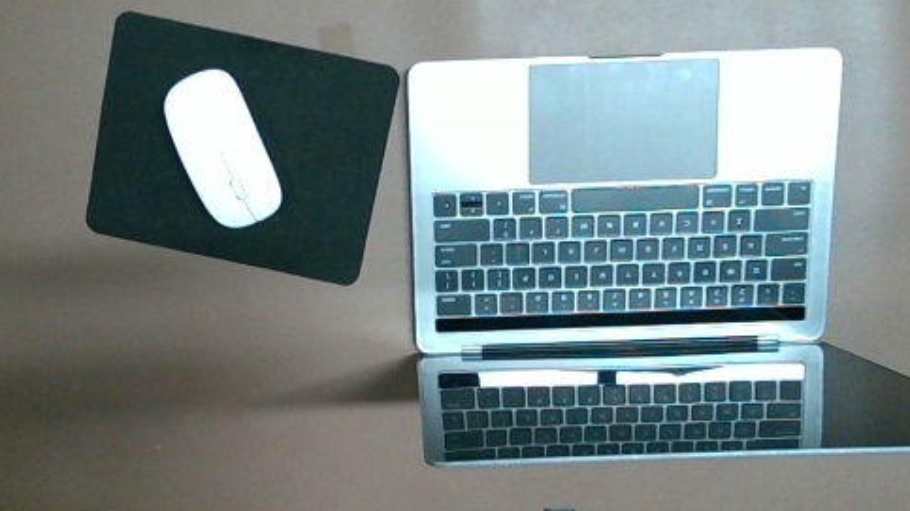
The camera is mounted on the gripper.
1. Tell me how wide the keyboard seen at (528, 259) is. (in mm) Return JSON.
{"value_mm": 99}
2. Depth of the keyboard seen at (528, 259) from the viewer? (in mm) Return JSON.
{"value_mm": 530}
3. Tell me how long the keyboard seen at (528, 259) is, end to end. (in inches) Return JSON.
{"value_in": 11}
